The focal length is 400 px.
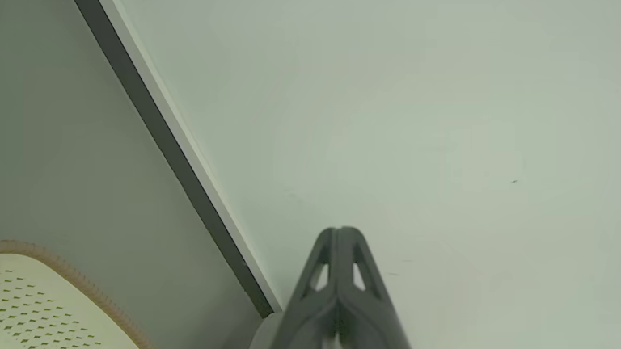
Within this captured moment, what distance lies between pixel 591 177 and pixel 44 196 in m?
0.782

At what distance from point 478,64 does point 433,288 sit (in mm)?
428

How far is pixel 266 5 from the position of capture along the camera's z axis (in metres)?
0.572

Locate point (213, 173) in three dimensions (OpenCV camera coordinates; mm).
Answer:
(-169, -1, 708)

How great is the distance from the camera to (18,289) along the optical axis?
0.353 metres

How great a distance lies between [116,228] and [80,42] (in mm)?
290

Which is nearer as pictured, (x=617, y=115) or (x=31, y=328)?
(x=31, y=328)

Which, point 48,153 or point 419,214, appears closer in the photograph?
point 48,153

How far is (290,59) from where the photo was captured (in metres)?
0.599

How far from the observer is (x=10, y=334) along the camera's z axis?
1.297ft

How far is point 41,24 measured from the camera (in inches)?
22.94

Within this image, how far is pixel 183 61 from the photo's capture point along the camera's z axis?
62.5 centimetres

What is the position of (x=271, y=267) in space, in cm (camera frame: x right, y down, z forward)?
(-7.8, 19.2, 78.9)

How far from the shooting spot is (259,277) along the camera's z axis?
0.806 meters

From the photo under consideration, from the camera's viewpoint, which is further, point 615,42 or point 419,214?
point 419,214

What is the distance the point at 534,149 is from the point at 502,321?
1.131 feet

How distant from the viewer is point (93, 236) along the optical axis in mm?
579

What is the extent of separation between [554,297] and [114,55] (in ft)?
2.748

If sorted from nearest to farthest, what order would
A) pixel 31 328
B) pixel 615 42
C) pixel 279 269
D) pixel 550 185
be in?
pixel 31 328, pixel 615 42, pixel 550 185, pixel 279 269

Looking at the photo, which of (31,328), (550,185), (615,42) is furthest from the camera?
(550,185)

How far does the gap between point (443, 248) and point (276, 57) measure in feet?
1.442

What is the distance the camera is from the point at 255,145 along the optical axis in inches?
26.40

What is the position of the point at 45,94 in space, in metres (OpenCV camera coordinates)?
(-0.363, -0.109, 0.566)
